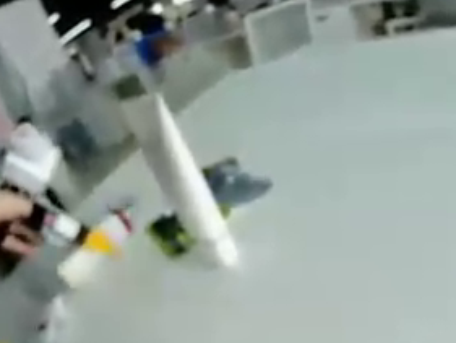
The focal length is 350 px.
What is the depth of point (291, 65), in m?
0.927
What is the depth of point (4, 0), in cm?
360.8
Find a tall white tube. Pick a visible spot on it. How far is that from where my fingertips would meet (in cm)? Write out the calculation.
Where the fingertips would meet: pixel (236, 338), depth ≈ 12.8 cm
Tall white tube: pixel (171, 160), depth ≈ 29.1 cm
Forward = object depth − fingertip depth = 29.1 − 12.8 = 16.3 cm
Right of the fingertips ≈ -4.2 cm
Down from the fingertips ≈ -8.7 cm
Straight-line distance = √(forward² + right² + down²) = √(16.3² + (-4.2)² + (-8.7)²) = 18.9 cm
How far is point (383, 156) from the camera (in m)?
0.384
